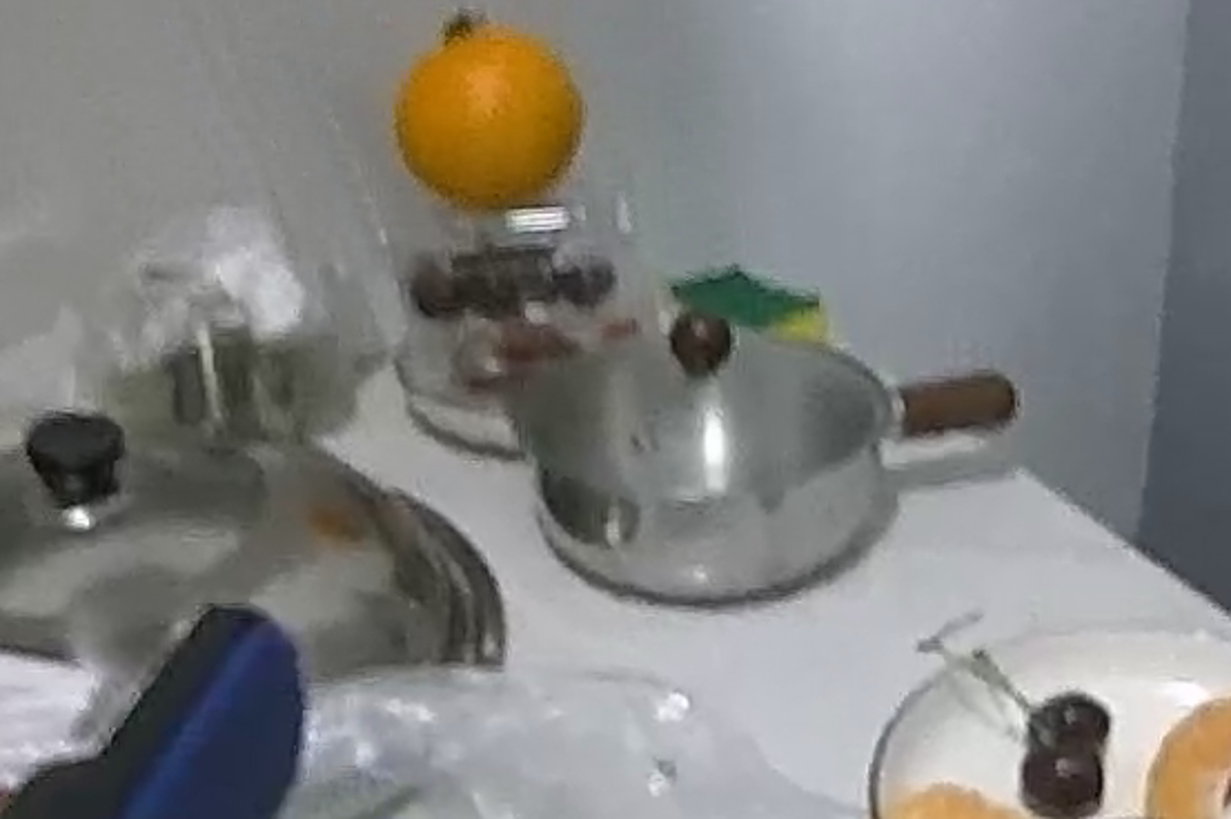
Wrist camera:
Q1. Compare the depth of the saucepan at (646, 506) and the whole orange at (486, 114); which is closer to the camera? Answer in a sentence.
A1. Between the saucepan at (646, 506) and the whole orange at (486, 114), the one closer to the camera is the saucepan.

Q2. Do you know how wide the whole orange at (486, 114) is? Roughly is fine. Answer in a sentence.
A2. The real width of the whole orange at (486, 114) is roughly 4in.

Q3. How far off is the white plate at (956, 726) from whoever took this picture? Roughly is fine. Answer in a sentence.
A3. The white plate at (956, 726) is at a depth of 18in.

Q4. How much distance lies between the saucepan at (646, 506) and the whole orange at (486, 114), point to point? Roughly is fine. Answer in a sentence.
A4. Taking depth into account, the saucepan at (646, 506) and the whole orange at (486, 114) are 8in apart.

